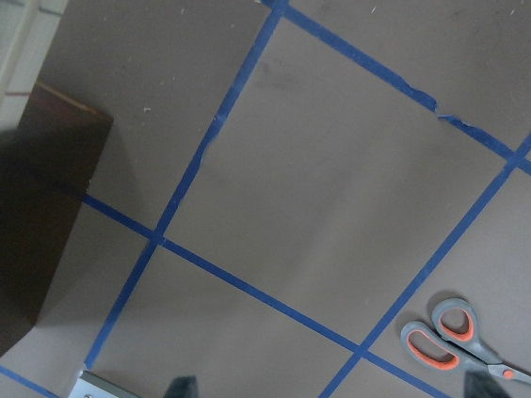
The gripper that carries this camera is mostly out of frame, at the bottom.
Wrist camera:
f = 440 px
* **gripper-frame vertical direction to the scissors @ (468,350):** down
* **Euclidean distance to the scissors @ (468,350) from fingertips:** 13.1 inches
